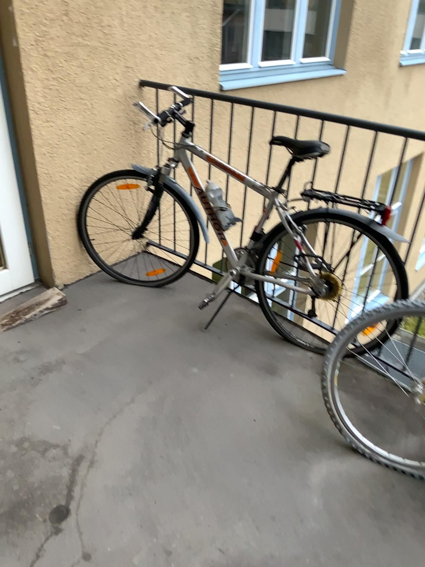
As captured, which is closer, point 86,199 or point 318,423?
point 318,423

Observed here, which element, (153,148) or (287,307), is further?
(153,148)

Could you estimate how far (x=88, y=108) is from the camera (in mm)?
2422

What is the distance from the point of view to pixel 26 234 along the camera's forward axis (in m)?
2.57

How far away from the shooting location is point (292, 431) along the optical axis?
70.0 inches

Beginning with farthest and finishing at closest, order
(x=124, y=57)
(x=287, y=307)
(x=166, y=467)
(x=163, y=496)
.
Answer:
(x=124, y=57) > (x=287, y=307) > (x=166, y=467) > (x=163, y=496)

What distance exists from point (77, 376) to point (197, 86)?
1952mm

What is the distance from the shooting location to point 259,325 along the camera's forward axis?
7.82ft

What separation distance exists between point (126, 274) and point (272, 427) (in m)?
1.34

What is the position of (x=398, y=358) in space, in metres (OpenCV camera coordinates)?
(0.76, 0.33, 1.91)

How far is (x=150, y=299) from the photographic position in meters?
2.56

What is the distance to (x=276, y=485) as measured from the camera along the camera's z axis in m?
1.57

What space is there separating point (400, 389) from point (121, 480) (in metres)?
1.16

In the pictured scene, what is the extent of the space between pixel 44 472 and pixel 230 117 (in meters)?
1.72

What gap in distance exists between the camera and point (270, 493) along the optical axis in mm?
1542

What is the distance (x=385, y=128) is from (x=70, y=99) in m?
1.49

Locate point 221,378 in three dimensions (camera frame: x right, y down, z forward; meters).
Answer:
(0.04, 0.44, 2.03)

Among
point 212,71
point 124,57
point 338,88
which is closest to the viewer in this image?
point 124,57

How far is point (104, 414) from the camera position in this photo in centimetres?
182

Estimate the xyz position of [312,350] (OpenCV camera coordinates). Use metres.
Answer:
(0.48, 0.35, 2.24)

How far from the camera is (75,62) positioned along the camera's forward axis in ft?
7.46

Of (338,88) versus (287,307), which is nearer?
(287,307)

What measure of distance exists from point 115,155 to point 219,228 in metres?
0.82
